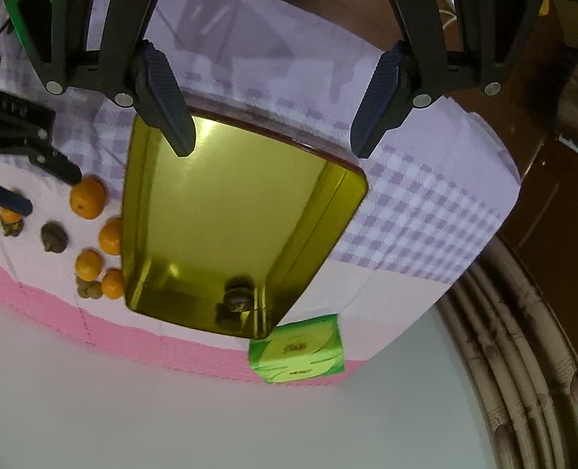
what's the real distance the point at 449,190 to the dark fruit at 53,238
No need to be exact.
Straight-line distance, the point at 449,190 to the dark fruit at 53,238: 47 centimetres.
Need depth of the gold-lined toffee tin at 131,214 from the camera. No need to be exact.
Looking through the camera, the gold-lined toffee tin at 131,214 is about 20 centimetres away.
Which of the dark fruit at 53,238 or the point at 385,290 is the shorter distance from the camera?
From the camera's viewpoint, the closer of the dark fruit at 53,238 and the point at 385,290 is the dark fruit at 53,238.
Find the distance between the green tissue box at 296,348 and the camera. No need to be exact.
The scene depth at the green tissue box at 296,348 is 34 centimetres.
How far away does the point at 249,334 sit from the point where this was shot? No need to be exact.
The distance from the camera to the point at 249,334 is 31 centimetres.
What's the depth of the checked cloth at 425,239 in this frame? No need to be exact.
From the viewpoint of this photo, the checked cloth at 425,239 is 30 centimetres away.
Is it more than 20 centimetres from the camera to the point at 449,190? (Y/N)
Y
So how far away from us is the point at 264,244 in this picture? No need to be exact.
The point at 264,244 has a depth from the camera of 28 centimetres.
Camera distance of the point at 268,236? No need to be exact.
The point at 268,236 appears at a camera distance of 27 centimetres.
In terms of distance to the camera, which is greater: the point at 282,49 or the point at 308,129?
Looking at the point at 282,49 and the point at 308,129, the one further back is the point at 308,129.
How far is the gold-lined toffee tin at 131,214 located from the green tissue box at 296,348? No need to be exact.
A straight line from the gold-lined toffee tin at 131,214 to the green tissue box at 296,348 would be 27 centimetres long.
